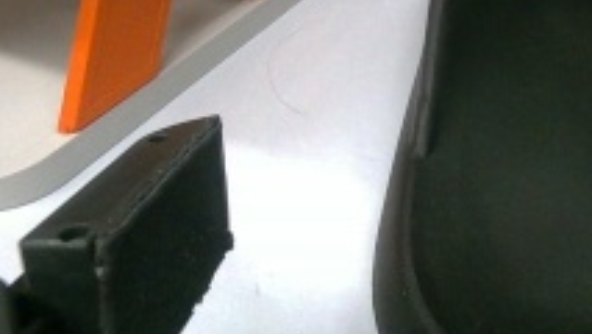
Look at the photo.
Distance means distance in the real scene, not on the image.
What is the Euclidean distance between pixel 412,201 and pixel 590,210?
It comes to 1.7 inches.
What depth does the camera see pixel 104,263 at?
I'd say 2.6 inches.
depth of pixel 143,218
About 2.9 inches.
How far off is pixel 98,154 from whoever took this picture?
It's roughly 8.6 inches from the lens.
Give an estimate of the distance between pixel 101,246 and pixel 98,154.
Around 6.2 inches.
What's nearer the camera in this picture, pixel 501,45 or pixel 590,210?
Going with pixel 590,210.
